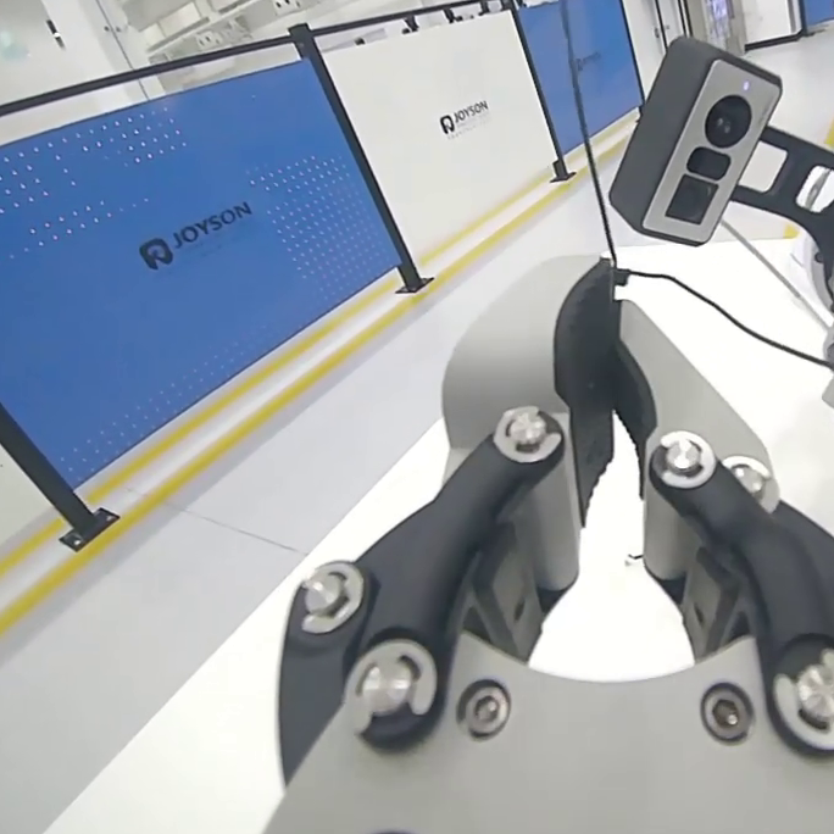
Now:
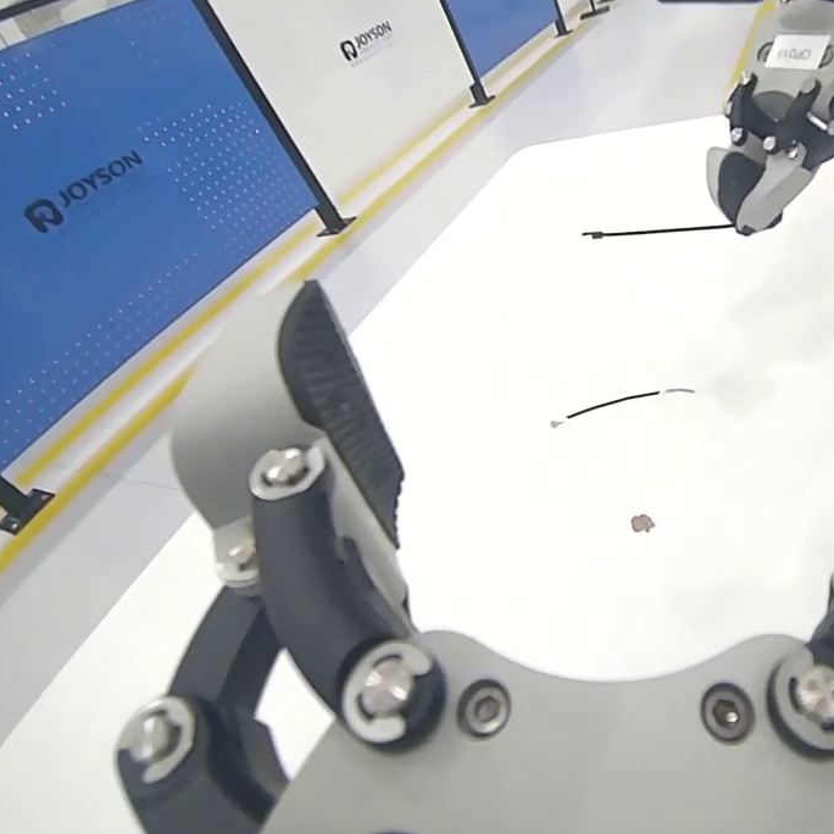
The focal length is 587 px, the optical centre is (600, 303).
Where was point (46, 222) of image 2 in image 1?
[157, 260]
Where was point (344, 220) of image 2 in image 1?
[422, 279]
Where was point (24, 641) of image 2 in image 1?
[69, 662]
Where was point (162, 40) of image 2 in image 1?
[284, 102]
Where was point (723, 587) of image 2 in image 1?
hidden
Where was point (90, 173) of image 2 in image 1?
[203, 218]
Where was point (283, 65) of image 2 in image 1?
[385, 132]
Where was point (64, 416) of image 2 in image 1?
[141, 440]
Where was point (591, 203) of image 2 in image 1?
[680, 322]
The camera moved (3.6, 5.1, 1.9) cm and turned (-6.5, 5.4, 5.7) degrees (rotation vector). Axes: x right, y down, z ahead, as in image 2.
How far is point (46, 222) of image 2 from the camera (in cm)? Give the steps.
Match in image 1: (157, 260)
Lens distortion: too large to triangulate
Estimated depth ≈ 163.8 cm
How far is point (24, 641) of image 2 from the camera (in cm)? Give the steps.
Match in image 1: (69, 662)
Lens distortion: too large to triangulate
Estimated depth ≈ 120.5 cm
